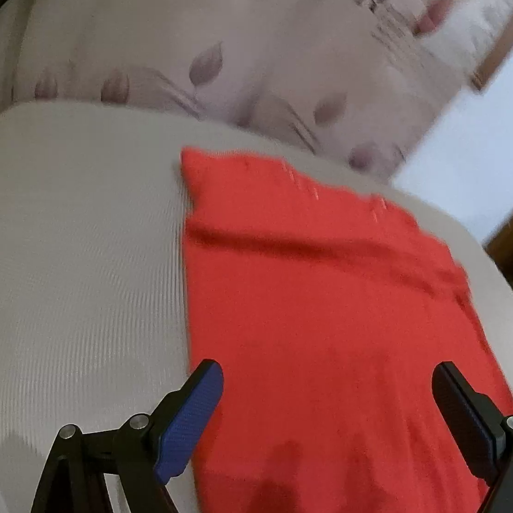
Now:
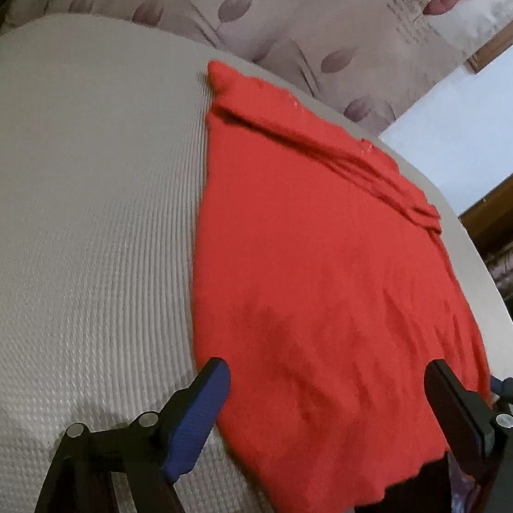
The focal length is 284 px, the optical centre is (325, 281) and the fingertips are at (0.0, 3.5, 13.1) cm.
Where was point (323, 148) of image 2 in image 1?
[324, 244]
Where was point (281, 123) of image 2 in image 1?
[271, 230]
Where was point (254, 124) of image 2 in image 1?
[239, 239]
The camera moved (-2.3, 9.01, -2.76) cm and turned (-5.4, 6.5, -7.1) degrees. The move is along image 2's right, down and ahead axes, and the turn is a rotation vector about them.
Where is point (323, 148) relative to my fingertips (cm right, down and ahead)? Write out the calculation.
Same point in image 1: (324, 244)
Lens distortion: too large to triangulate
Depth ≈ 31.1 cm
Right of the camera ≈ -0.3 cm
Down from the camera ≈ -15.7 cm
Offset = (right, down, depth) − fingertips = (-0.3, -15.7, 31.1) − (0.0, 3.5, 13.1) = (-0.3, -19.2, 18.0) cm
If I closed now, would that point be between the fingertips? no
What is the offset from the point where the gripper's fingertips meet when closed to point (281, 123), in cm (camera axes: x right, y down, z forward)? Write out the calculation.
Same point in image 1: (271, 230)
Lens distortion: too large to triangulate
Depth ≈ 28.0 cm
Right of the camera ≈ -5.0 cm
Down from the camera ≈ -17.6 cm
Offset = (right, down, depth) − fingertips = (-5.0, -17.6, 28.0) − (0.0, 3.5, 13.1) = (-5.0, -21.1, 14.9) cm
If I closed now, would that point be between the fingertips? no
